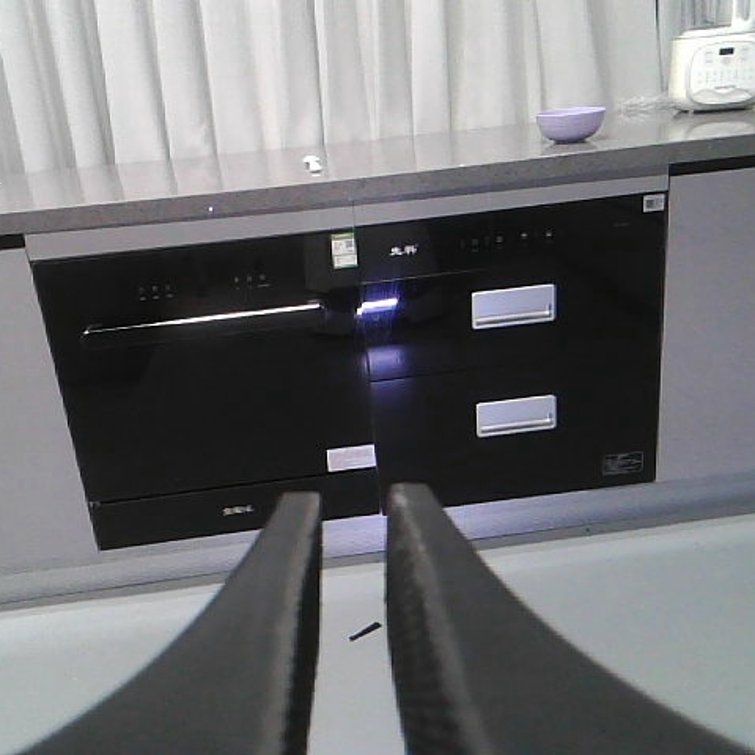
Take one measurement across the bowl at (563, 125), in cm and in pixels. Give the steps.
Actual span ~ 11.4 cm
Opposite edges: (538, 125), (600, 125)
Apparent span = 600 - 538 = 62 px
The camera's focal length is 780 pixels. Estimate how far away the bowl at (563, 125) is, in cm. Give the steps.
Distance from the camera = focal length * actual span / apparent span = 780 * 11.4 / 62 = 143.4 cm
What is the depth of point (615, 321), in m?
1.546
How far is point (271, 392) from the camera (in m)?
1.535
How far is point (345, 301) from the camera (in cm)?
148.6
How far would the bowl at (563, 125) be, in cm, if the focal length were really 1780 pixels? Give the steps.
Distance from the camera = focal length * actual span / apparent span = 1780 * 11.4 / 62 = 327.3 cm
